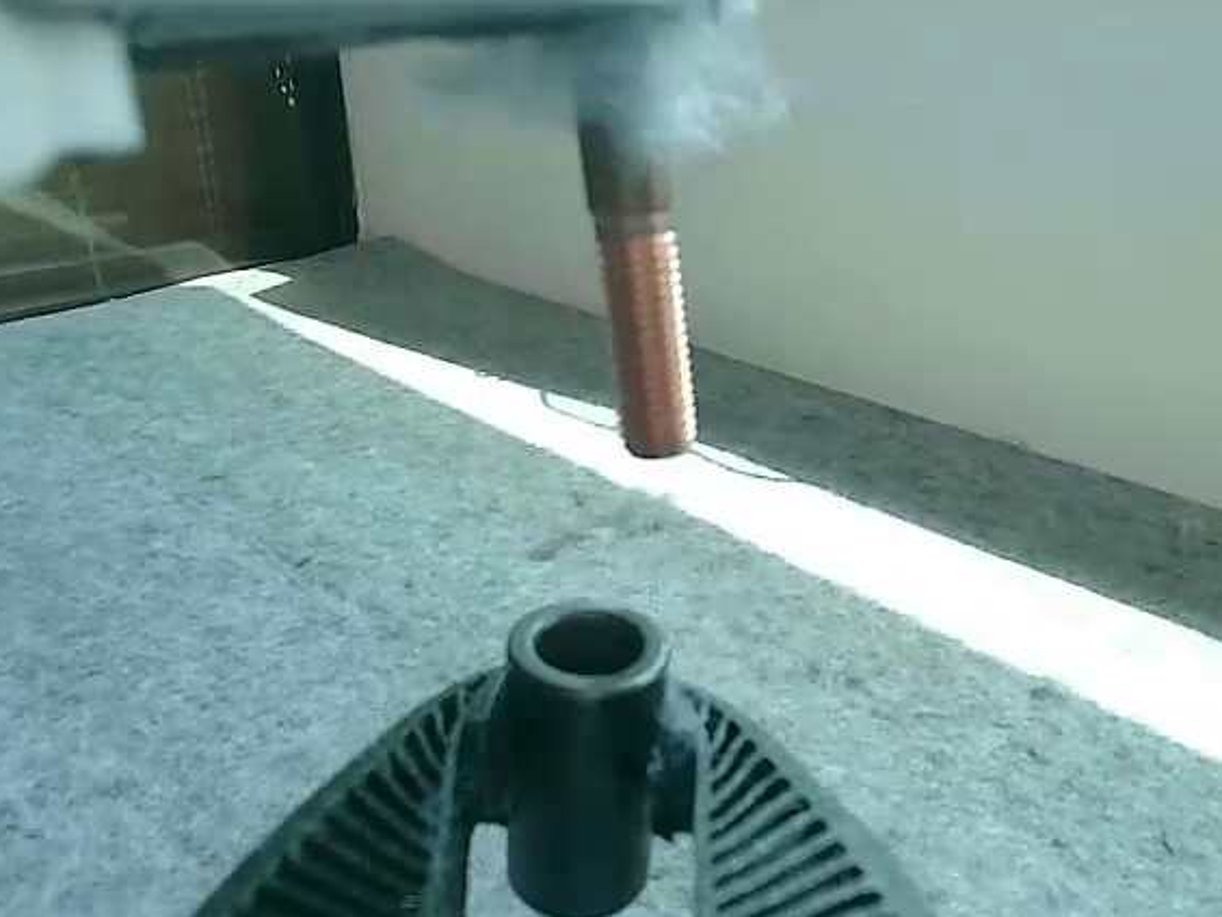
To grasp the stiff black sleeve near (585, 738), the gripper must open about 1.9 cm.
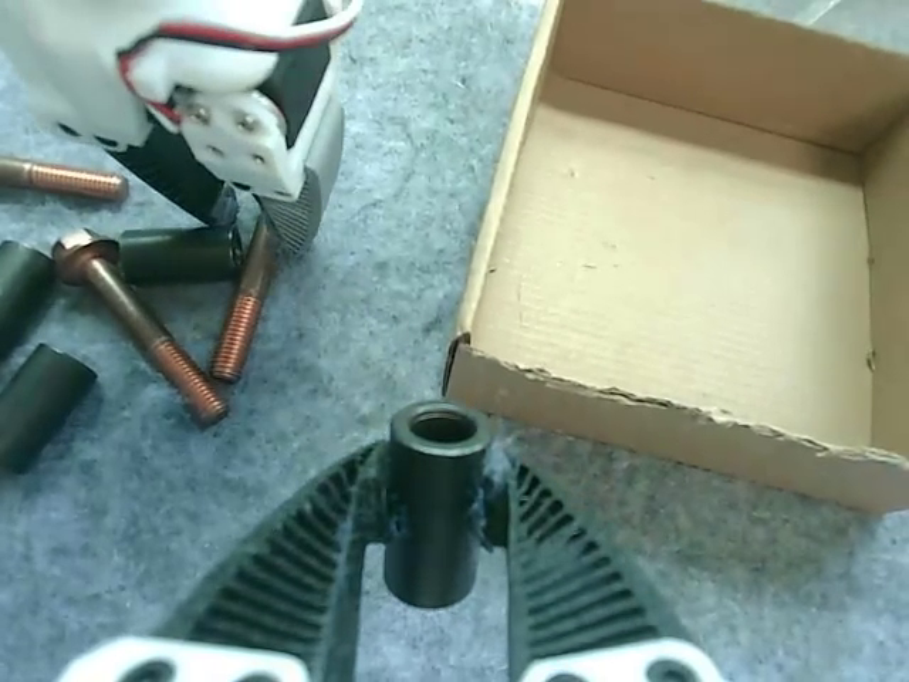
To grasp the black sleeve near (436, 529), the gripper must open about 1.7 cm.
